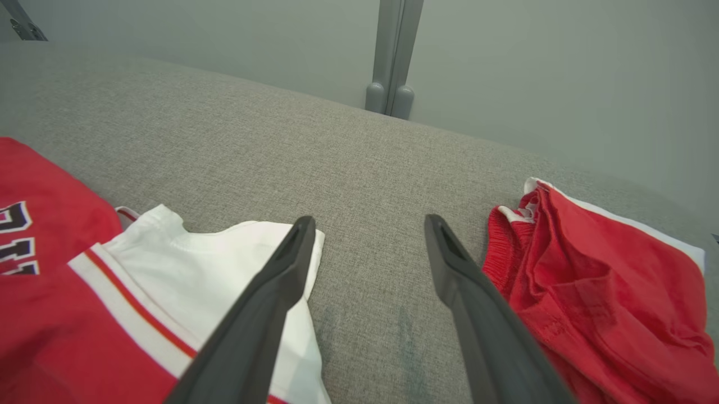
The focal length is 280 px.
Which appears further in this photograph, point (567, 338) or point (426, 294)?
point (426, 294)

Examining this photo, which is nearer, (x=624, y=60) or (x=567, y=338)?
(x=567, y=338)

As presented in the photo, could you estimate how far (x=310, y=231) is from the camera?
101mm

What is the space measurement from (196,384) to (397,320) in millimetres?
133

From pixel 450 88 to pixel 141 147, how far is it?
18.83 inches

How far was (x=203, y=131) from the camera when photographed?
24.4 centimetres

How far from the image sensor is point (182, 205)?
0.195 meters

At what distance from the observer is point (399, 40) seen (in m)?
0.468

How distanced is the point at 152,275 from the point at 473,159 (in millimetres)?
268

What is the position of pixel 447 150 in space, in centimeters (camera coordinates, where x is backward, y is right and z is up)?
(-26.7, 8.4, 4.7)

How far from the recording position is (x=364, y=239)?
195 mm

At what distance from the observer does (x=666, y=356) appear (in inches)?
4.94

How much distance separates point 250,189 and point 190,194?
1.68 inches

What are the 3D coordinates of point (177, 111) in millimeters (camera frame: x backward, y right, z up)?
(-257, -174, 83)

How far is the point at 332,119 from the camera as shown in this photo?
271 millimetres

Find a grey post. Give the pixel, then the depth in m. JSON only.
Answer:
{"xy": [392, 55], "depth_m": 0.490}

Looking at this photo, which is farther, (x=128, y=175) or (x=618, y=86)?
(x=618, y=86)

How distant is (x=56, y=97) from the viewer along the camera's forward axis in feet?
0.870
